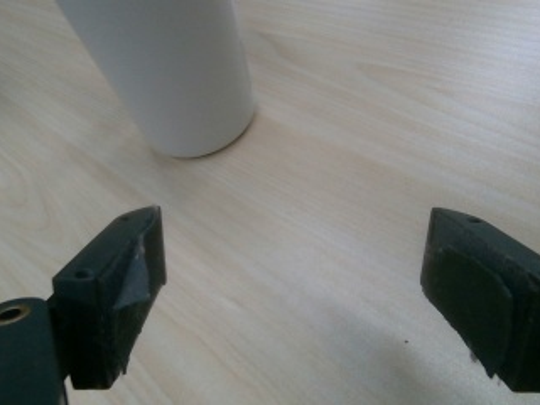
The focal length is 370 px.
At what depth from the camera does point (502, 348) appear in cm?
7.2

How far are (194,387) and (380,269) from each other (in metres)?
0.09

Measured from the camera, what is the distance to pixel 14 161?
240mm

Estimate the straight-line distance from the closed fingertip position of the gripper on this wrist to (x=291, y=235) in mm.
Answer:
59

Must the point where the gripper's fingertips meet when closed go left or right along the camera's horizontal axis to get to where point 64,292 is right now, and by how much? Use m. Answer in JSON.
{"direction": "left", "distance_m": 0.042}

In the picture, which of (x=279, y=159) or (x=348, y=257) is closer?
(x=348, y=257)

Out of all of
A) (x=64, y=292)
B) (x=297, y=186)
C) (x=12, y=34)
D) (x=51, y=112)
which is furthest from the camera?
(x=12, y=34)

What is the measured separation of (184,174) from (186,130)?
0.03 meters

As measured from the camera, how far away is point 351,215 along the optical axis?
0.17 metres

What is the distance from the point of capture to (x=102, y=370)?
0.219 feet

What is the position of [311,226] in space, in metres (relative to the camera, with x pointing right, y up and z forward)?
(0.019, -0.011, 0.171)

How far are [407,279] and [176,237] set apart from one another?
0.353ft

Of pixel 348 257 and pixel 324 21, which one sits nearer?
pixel 348 257

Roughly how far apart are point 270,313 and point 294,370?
0.078 ft

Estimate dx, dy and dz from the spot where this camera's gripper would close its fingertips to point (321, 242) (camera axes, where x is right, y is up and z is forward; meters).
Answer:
(0.017, -0.011, 0.053)

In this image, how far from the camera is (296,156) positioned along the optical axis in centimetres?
19.8

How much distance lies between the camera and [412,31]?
0.24 m

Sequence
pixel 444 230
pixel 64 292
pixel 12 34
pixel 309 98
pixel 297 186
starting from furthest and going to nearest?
pixel 12 34 → pixel 309 98 → pixel 297 186 → pixel 444 230 → pixel 64 292

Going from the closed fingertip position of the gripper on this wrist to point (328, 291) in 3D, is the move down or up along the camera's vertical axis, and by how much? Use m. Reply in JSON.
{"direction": "down", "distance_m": 0.030}

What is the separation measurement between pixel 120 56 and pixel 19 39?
0.920 feet

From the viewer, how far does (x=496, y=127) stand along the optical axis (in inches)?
7.32

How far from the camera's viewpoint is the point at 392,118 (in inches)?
7.92

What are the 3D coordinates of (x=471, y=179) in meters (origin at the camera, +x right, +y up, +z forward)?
(0.093, 0.011, 0.171)

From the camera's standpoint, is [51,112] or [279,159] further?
[51,112]

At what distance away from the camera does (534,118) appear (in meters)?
0.18

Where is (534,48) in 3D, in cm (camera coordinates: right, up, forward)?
(15.3, 9.0, 21.5)

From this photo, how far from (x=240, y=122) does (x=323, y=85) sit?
2.39 inches
